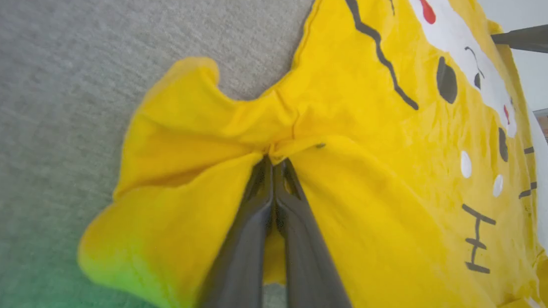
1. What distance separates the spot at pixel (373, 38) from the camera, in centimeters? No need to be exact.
12cm
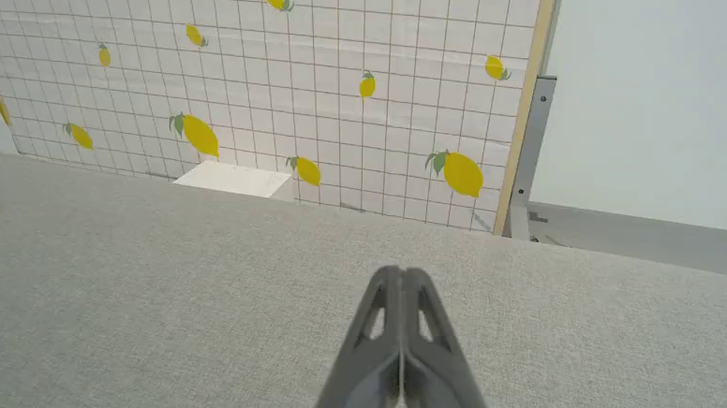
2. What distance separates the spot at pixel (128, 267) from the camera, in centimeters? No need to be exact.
37cm
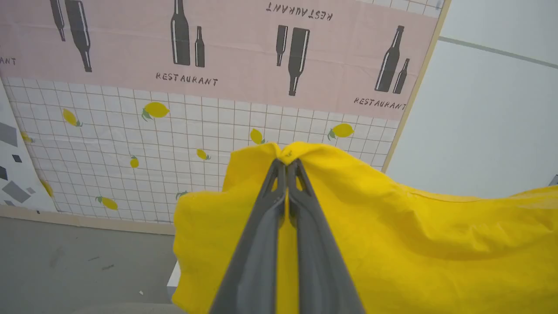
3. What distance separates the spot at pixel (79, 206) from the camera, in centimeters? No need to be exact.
81cm
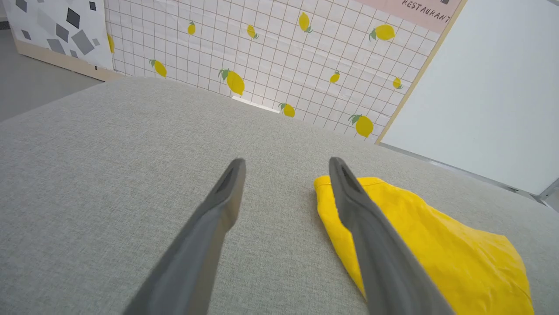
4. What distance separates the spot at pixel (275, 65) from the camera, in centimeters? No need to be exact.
85cm
